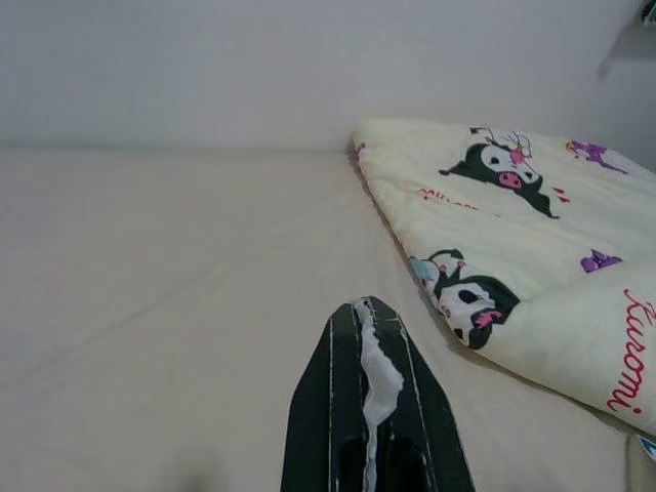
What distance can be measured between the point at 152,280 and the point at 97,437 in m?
0.20

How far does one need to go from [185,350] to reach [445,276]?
0.33m

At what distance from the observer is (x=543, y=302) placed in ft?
1.61

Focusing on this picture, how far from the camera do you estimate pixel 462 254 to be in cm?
56.8

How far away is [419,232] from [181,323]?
0.35 meters

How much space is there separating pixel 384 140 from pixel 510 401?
0.51 metres

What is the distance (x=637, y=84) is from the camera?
945mm

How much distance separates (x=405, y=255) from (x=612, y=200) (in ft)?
1.50

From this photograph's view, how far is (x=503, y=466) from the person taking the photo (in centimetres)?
41.6

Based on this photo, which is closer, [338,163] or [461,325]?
[461,325]

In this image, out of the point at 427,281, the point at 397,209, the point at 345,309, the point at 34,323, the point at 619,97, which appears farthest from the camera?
the point at 619,97

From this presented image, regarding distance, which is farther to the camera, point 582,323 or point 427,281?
point 427,281

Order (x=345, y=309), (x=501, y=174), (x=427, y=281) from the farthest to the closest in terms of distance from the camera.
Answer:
1. (x=501, y=174)
2. (x=427, y=281)
3. (x=345, y=309)

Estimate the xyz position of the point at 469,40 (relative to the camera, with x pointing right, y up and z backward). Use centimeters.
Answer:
(26.6, 39.9, -80.4)

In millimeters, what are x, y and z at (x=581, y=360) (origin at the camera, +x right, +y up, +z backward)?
(274, -126, -457)

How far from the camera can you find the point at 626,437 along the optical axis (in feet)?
1.53

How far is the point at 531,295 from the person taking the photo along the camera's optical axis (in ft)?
1.71

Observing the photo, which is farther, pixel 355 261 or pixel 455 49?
pixel 455 49

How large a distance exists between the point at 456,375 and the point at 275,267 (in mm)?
271

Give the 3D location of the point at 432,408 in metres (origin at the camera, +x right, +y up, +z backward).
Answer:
(0.017, -0.028, -0.071)

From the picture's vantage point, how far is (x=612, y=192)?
0.81 meters

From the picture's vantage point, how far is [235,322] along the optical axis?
19.36 inches

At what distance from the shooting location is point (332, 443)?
66 mm
